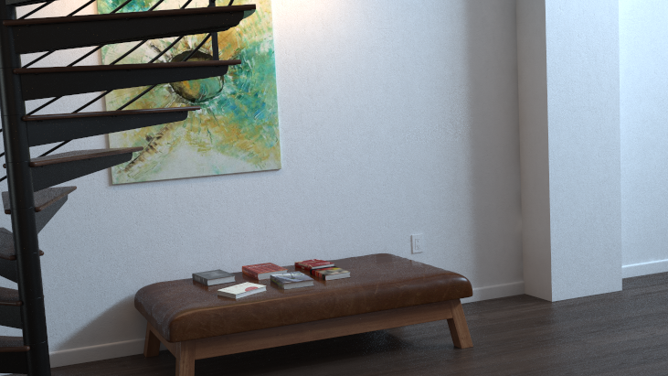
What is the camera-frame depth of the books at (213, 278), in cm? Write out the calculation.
Opposite edges: (192, 280), (234, 275)
Real size across the line of sight ≈ 25.3 cm
Size in the image = √((234 − 192)² + (280 − 275)²) = 42 px
Focal length ≈ 810 px
Depth = focal length × real size / size in the image = 810 × 25.3 / 42 = 487.9 cm
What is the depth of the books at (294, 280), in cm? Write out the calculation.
Opposite edges: (270, 281), (313, 279)
Real size across the line of sight ≈ 24.5 cm
Size in the image = √((313 − 270)² + (281 − 279)²) = 43 px
Depth = focal length × real size / size in the image = 810 × 24.5 / 43 = 461.5 cm
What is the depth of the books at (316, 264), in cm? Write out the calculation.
Opposite edges: (295, 268), (331, 262)
Real size across the line of sight ≈ 23.0 cm
Size in the image = √((331 − 295)² + (268 − 262)²) = 36 px
Depth = focal length × real size / size in the image = 810 × 23.0 / 36 = 517.5 cm
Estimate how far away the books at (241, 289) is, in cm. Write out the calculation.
Opposite edges: (220, 296), (262, 284)
Real size across the line of sight ≈ 24.3 cm
Size in the image = √((262 − 220)² + (296 − 284)²) = 44 px
Depth = focal length × real size / size in the image = 810 × 24.3 / 44 = 447.3 cm
